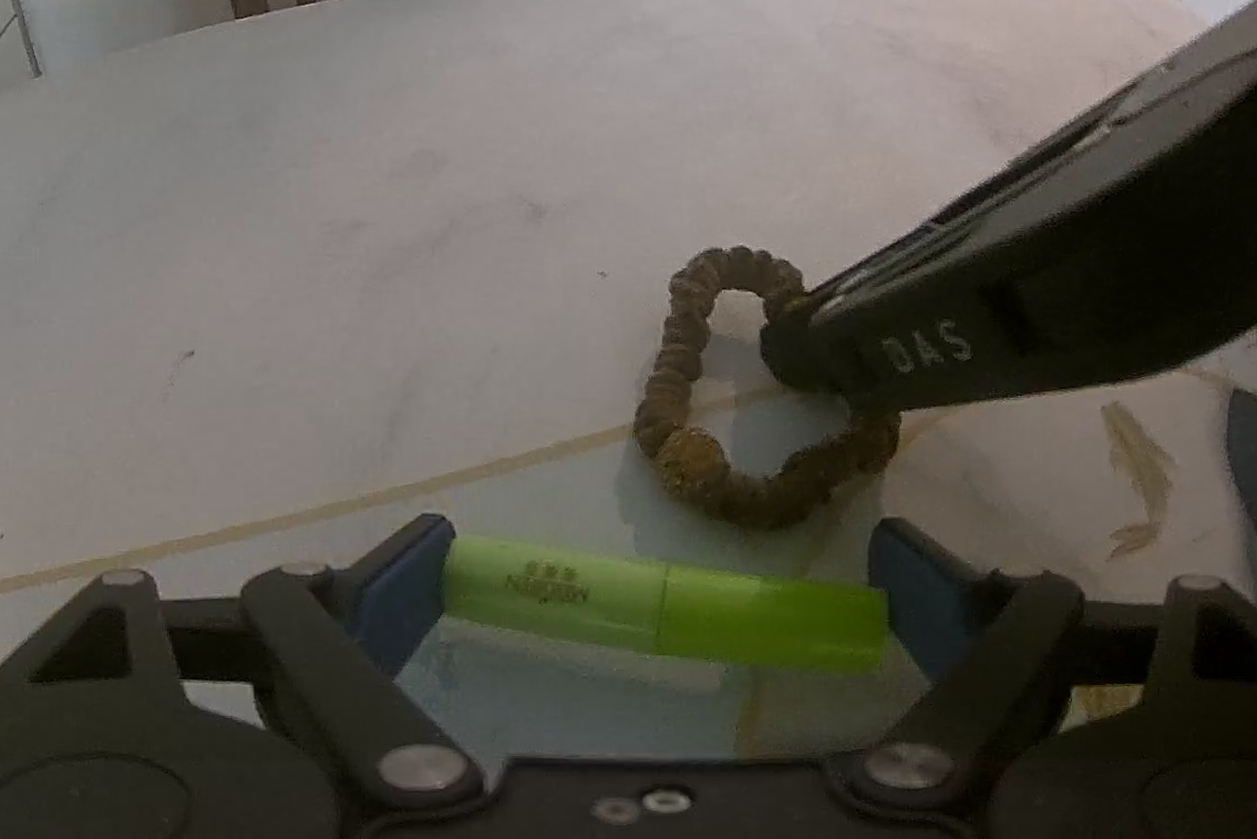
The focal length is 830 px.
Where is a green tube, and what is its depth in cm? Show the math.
Location: (665, 604)
Endpoints: (659, 656), (671, 563)
Span in the image = √((671 - 659)² + (656 - 563)²) = 94 px
Actual span ≈ 1.7 cm
Depth = focal length · actual span / span in the image = 830 · 1.7 / 94 = 15.0 cm
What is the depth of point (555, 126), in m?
0.29
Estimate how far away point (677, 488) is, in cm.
17.5
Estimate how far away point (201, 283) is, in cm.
22.0
